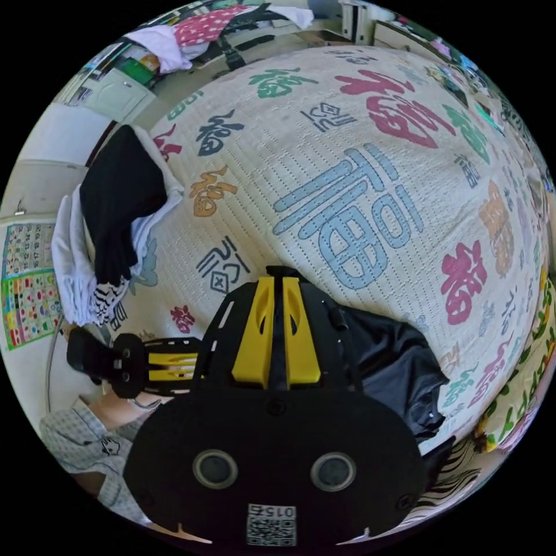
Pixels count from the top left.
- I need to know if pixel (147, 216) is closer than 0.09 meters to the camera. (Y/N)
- N
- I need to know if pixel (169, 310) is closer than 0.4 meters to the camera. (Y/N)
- Y
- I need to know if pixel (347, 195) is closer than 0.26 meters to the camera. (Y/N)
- Y
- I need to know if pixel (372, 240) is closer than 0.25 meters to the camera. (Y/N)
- Y
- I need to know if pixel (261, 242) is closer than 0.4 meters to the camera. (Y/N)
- Y
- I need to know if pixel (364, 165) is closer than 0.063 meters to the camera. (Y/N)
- N
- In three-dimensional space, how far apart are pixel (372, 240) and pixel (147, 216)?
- roughly 0.305 meters
